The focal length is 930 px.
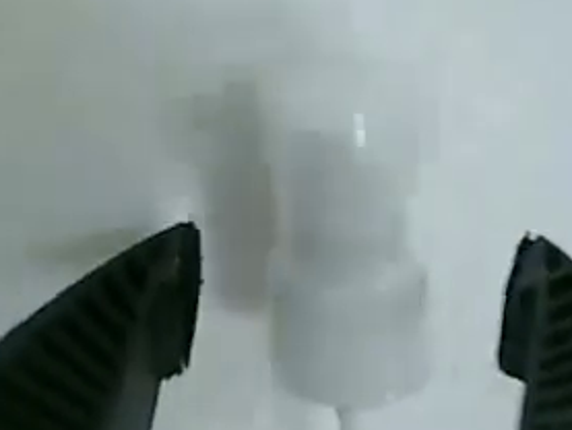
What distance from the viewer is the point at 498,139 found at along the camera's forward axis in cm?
15.1

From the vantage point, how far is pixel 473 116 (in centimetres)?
14.8

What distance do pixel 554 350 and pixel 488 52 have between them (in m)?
0.056

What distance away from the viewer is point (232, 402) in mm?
155

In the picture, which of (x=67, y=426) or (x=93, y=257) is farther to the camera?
(x=93, y=257)

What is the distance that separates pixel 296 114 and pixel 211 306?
0.109 feet

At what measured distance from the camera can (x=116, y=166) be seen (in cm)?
13.0

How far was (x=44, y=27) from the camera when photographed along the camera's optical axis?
0.120 meters

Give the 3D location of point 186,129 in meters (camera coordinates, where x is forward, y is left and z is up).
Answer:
(0.133, 0.014, 0.012)

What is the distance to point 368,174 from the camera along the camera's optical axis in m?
0.142

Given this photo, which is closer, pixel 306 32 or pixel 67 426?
pixel 67 426

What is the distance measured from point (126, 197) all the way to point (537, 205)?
0.234ft

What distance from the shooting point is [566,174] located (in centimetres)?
15.9

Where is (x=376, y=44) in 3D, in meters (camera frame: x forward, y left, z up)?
(0.138, -0.014, 0.025)

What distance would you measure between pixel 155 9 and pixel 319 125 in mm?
30

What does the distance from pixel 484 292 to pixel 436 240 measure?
0.052 feet

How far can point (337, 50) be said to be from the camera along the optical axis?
13.6 centimetres

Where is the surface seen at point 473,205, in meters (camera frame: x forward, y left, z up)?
(0.155, -0.031, 0.002)

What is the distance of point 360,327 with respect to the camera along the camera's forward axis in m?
0.131

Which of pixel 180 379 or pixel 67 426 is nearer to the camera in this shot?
pixel 67 426
